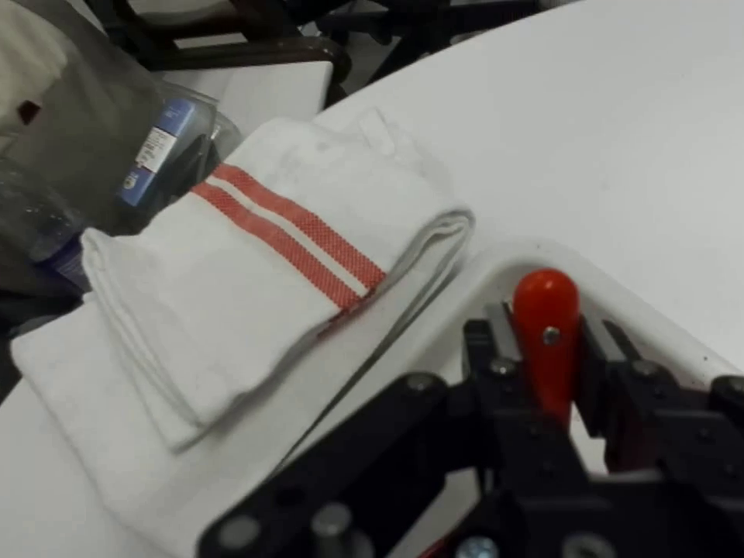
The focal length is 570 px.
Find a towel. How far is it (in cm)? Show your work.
Position in the image: (236, 316)
Edge pixels: (80, 459), (386, 124)
Span in pixels = sqrt((386 - 80)^2 + (459 - 124)^2) = 454 px
Actual span ≈ 20.0 cm
Distance = focal length * actual span / span in pixels = 570 * 20.0 / 454 = 25.1 cm
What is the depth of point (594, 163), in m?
0.286
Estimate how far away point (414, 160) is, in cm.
28.8
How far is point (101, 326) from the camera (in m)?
0.248
